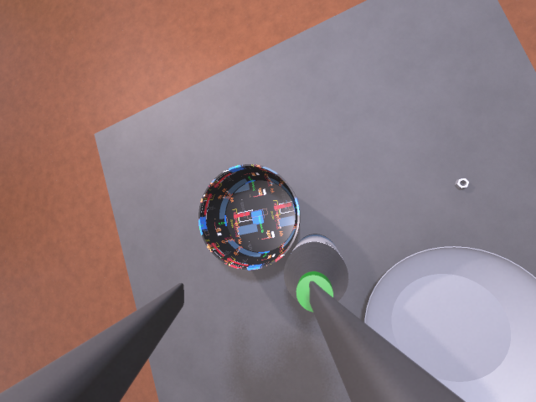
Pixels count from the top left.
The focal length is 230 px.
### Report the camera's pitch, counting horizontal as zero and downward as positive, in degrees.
77°.

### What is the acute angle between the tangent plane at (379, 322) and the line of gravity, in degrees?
62°.

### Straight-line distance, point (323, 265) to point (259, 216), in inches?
7.3 inches.

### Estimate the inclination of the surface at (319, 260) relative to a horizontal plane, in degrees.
61°.

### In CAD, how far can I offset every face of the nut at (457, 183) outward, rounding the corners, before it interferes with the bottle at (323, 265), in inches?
7.7 inches.

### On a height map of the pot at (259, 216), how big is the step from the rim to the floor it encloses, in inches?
2.8 inches.

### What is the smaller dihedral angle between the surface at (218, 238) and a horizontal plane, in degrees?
82°.

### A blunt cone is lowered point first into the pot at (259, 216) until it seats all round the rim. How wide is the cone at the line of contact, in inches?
5.6 inches.

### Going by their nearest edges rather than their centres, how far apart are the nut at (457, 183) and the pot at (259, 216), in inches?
9.0 inches.

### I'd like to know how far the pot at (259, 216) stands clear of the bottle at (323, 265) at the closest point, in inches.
0.2 inches.

